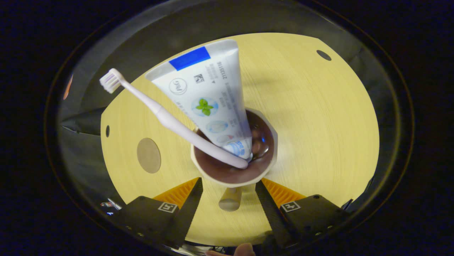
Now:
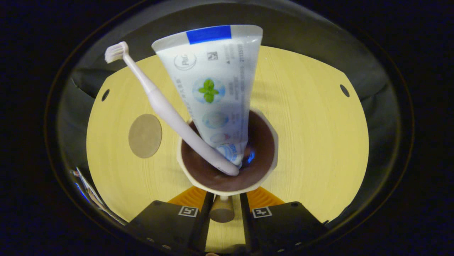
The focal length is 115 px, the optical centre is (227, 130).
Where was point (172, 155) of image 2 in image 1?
[172, 166]
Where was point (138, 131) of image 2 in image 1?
[142, 153]
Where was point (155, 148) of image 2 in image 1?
[160, 163]
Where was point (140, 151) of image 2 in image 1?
[149, 169]
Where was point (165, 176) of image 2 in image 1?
[175, 184]
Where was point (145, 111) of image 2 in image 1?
[143, 136]
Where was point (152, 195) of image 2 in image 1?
hidden
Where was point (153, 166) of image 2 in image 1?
[163, 178]
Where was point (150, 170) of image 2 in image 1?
[162, 182]
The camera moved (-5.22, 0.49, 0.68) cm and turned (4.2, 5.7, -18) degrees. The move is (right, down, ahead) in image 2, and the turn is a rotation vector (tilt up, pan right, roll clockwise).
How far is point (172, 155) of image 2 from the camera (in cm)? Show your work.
Match in image 1: (172, 166)
Lens distortion: too large to triangulate
Depth: about 17.7 cm
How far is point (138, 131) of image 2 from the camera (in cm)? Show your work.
Match in image 1: (142, 153)
Lens distortion: too large to triangulate
Depth: about 18.8 cm
